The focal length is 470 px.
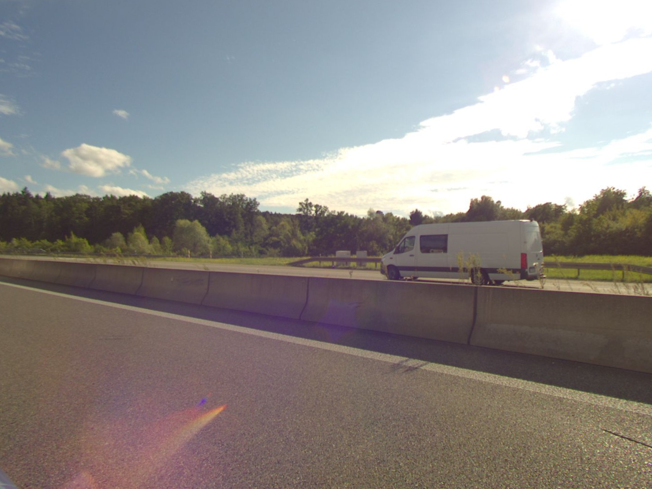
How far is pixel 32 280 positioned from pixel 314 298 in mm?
17133

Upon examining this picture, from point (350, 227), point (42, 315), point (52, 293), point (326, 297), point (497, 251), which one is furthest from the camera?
point (350, 227)

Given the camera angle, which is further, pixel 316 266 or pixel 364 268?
pixel 316 266

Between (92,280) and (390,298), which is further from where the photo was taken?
(92,280)

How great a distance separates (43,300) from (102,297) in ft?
4.57

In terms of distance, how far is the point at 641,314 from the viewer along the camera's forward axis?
511 centimetres

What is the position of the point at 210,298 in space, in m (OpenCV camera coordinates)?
(-2.66, 1.22, 11.08)

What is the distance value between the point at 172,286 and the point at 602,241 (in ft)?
45.0

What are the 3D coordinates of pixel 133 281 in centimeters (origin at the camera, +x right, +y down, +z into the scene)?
(-568, 107, 1423)

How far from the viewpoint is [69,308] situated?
1136 cm

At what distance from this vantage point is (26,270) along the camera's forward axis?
21.9 m

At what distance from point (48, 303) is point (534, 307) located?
38.2 feet

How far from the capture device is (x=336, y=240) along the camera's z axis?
259 feet

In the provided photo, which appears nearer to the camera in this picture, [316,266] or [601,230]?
[601,230]

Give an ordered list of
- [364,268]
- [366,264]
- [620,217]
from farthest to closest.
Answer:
[620,217], [366,264], [364,268]

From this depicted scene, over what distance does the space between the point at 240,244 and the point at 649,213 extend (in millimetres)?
53916

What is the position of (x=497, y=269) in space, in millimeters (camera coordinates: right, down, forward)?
(6617, 956, 17686)

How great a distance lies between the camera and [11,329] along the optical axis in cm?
858

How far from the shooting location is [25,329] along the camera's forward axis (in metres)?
8.54

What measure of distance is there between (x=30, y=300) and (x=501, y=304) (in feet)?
41.1

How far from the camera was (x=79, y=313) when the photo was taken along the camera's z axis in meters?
10.5

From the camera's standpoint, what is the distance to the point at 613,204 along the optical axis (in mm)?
56763

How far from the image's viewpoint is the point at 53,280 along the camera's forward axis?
61.8ft
